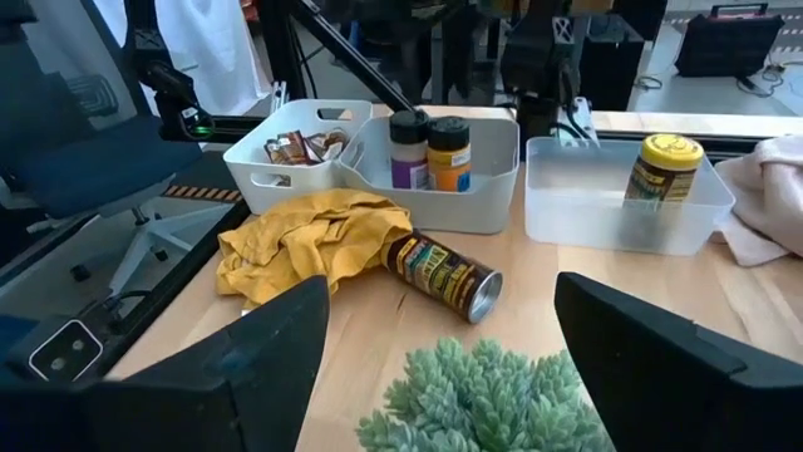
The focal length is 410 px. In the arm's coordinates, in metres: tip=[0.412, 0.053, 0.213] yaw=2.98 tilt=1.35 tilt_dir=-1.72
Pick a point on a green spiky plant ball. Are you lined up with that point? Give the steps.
Green spiky plant ball: at (483, 396)
Going straight down, the gripper lands: below the picture
Error right in the picture ≈ 0.019 m
Error up in the picture ≈ 0.016 m
Picture right, in the arm's axes = (cos(yaw), sin(yaw)) = (cos(2.98), sin(2.98)) = (-0.987, 0.161)
Picture up, in the arm's axes = (-sin(yaw), cos(yaw)) = (-0.161, -0.987)
Move = error right × picture right + error up × picture up = 0.019 × (-0.987, 0.161) + 0.016 × (-0.161, -0.987) = (-0.021, -0.013) m
Target = tip + move = (0.412, 0.053) + (-0.021, -0.013) = (0.391, 0.040) m
Length of the move = √((-0.021)² + (-0.013)²) = 0.025 m
Lined up (within 0.02 m)? 0.025 ≥ 0.02, so no
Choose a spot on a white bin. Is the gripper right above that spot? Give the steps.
White bin: at (483, 200)
Going straight down, the gripper lands: below the picture
Error right in the picture ≈ 0.069 m
Error up in the picture ≈ 0.292 m
Picture right, in the arm's axes = (cos(yaw), sin(yaw)) = (cos(2.98), sin(2.98)) = (-0.987, 0.161)
Picture up, in the arm's axes = (-sin(yaw), cos(yaw)) = (-0.161, -0.987)
Move = error right × picture right + error up × picture up = 0.069 × (-0.987, 0.161) + 0.292 × (-0.161, -0.987) = (-0.115, -0.277) m
Target = tip + move = (0.412, 0.053) + (-0.115, -0.277) = (0.297, -0.224) m
Length of the move = √((-0.115)² + (-0.277)²) = 0.300 m
Lined up (within 0.02 m)? 0.300 ≥ 0.02, so no
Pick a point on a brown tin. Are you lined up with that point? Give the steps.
Brown tin: at (442, 276)
Going straight down, the gripper lands: below the picture
Error right in the picture ≈ 0.017 m
Error up in the picture ≈ 0.192 m
Picture right, in the arm's axes = (cos(yaw), sin(yaw)) = (cos(2.98), sin(2.98)) = (-0.987, 0.161)
Picture up, in the arm's axes = (-sin(yaw), cos(yaw)) = (-0.161, -0.987)
Move = error right × picture right + error up × picture up = 0.017 × (-0.987, 0.161) + 0.192 × (-0.161, -0.987) = (-0.048, -0.187) m
Target = tip + move = (0.412, 0.053) + (-0.048, -0.187) = (0.364, -0.134) m
Length of the move = √((-0.048)² + (-0.187)²) = 0.193 m
Lined up (within 0.02 m)? 0.193 ≥ 0.02, so no
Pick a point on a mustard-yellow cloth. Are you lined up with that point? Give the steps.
Mustard-yellow cloth: at (314, 245)
Going straight down, the gripper lands: below the picture
Error right in the picture ≈ -0.097 m
Error up in the picture ≈ 0.222 m
Picture right, in the arm's axes = (cos(yaw), sin(yaw)) = (cos(2.98), sin(2.98)) = (-0.987, 0.161)
Picture up, in the arm's axes = (-sin(yaw), cos(yaw)) = (-0.161, -0.987)
Move = error right × picture right + error up × picture up = -0.097 × (-0.987, 0.161) + 0.222 × (-0.161, -0.987) = (0.060, -0.235) m
Target = tip + move = (0.412, 0.053) + (0.060, -0.235) = (0.472, -0.182) m
Length of the move = √(0.060² + (-0.235)²) = 0.243 m
Lined up (within 0.02 m)? 0.243 ≥ 0.02, so no
